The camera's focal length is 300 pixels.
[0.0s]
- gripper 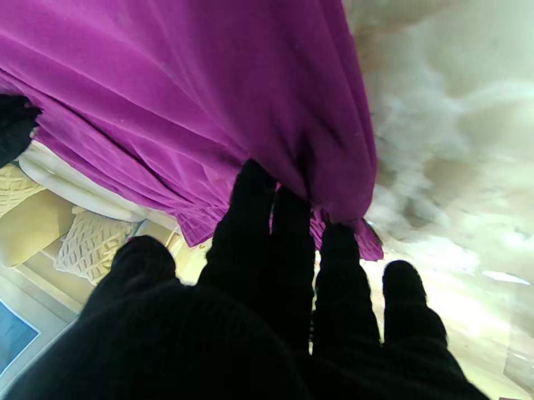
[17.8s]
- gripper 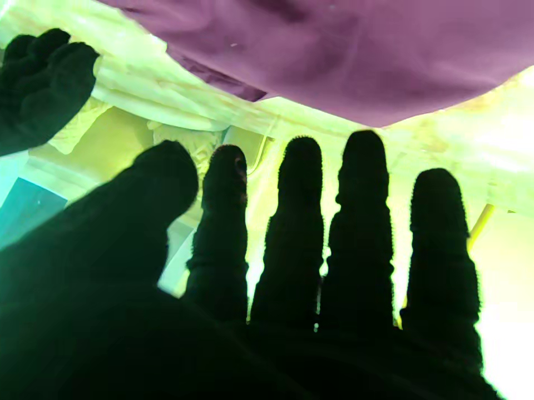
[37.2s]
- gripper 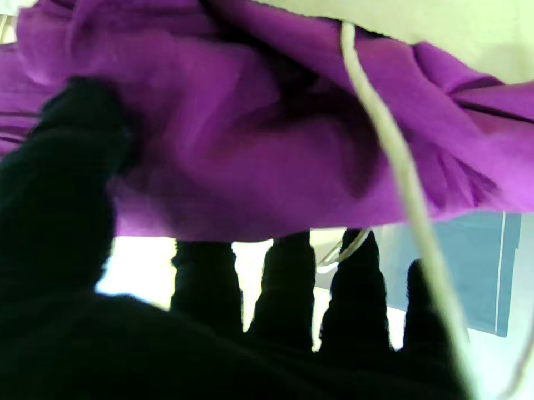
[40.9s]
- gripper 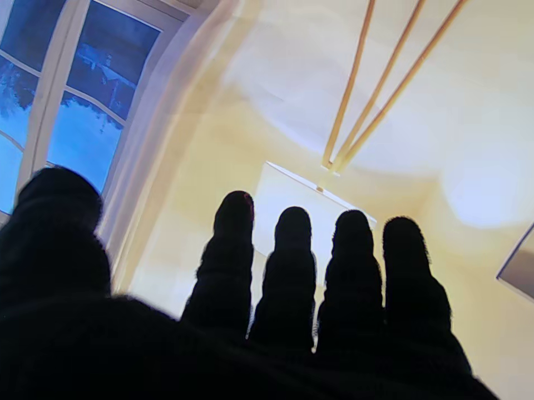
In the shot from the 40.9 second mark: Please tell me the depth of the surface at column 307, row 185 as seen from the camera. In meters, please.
0.584
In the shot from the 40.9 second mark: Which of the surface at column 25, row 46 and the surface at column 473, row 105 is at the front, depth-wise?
surface at column 473, row 105
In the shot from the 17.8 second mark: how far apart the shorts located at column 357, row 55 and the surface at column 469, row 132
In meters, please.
0.143
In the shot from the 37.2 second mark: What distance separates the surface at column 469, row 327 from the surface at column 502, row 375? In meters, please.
0.076
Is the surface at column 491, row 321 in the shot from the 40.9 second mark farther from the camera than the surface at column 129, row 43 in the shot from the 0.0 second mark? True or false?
True.
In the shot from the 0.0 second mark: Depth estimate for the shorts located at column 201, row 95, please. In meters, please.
0.103
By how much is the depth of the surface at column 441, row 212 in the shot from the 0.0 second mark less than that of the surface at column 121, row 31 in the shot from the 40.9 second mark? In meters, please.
0.537
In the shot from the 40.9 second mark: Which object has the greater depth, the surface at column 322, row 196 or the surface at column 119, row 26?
surface at column 119, row 26
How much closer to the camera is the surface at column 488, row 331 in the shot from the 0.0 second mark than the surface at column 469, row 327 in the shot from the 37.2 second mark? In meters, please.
0.242
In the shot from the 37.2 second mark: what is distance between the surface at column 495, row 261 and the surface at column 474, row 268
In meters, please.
0.035
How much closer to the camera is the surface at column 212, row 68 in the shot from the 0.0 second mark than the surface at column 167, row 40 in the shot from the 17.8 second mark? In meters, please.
0.093
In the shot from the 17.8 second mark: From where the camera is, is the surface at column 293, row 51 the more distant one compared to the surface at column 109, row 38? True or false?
False.
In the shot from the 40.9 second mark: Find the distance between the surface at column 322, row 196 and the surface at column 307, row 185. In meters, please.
0.036
